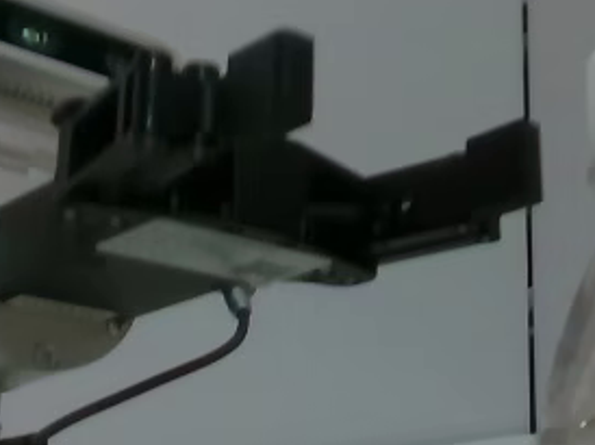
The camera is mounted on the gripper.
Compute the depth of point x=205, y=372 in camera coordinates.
88.9 centimeters
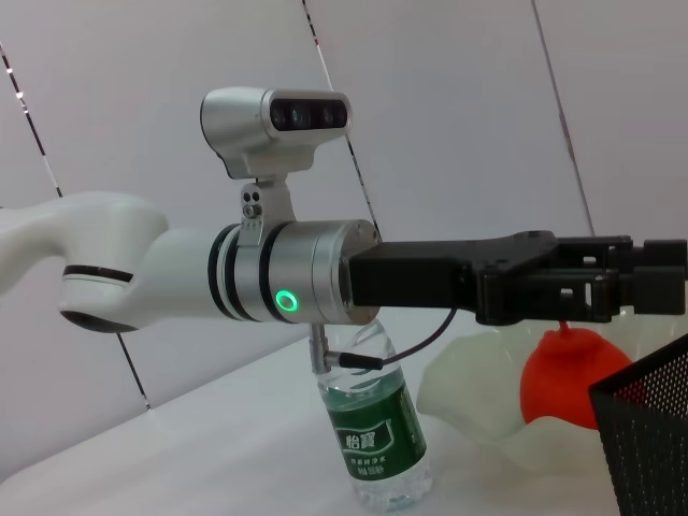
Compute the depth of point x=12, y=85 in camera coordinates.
79.2 centimeters
